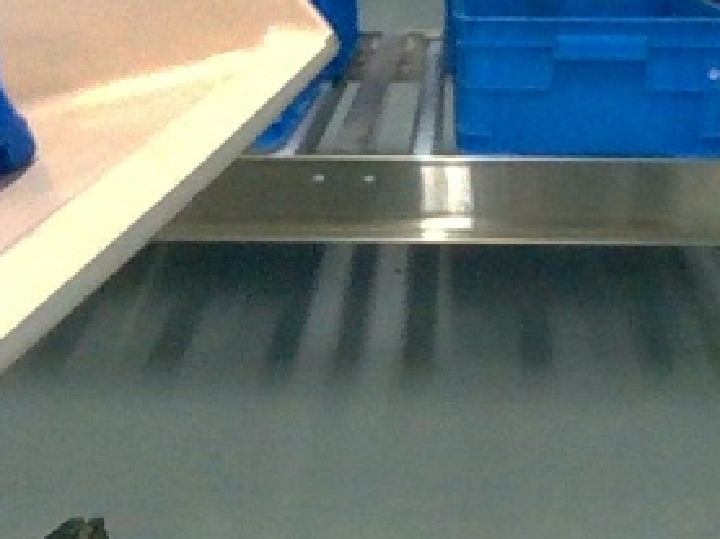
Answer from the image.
Question: what depth is the spot at [568, 125] at
Answer: Approximately 117.0 centimetres.

Question: is the spot at [32, 130] behind the spot at [485, 117] depth-wise
True or false?
Answer: False

Question: Compare the depth of the spot at [42, 45] and the spot at [651, 110]; which is closer to the camera?
Answer: The spot at [42, 45] is in front.

Question: Give an estimate of the distance between the spot at [32, 130] and the spot at [42, 45].
Answer: My estimate is 3.8 centimetres.

Question: If I'm looking through this camera, how far away is the spot at [97, 34]?
Answer: Maybe 35.2 centimetres.

Question: Estimate the camera's range to the spot at [239, 27].
Answer: 35.5 centimetres, roughly.

